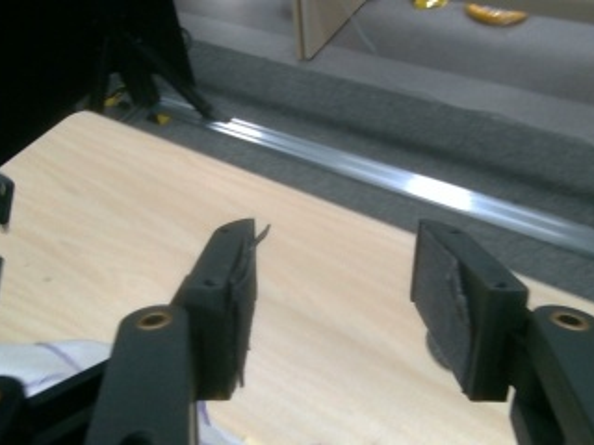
Say the depth of pixel (344, 97). Answer in a sentence. In camera coordinates, pixel (344, 97) has a depth of 59.8 inches.
Tell me: the metal floor rail @ (424, 190) or the cloth @ (25, 364), which is nearer the camera? Answer in a sentence. In this photo, of the metal floor rail @ (424, 190) and the cloth @ (25, 364), the one closer to the camera is the cloth.
Relative to pixel (51, 425), how far back does pixel (400, 232) sit? Answer in a sentence. From the camera, pixel (400, 232) is more distant than pixel (51, 425) by 13.2 inches.
Next: depth of pixel (245, 114) minus depth of pixel (323, 392). Answer in a sentence. Measured from the camera, pixel (245, 114) sits behind pixel (323, 392) by 47.2 inches.
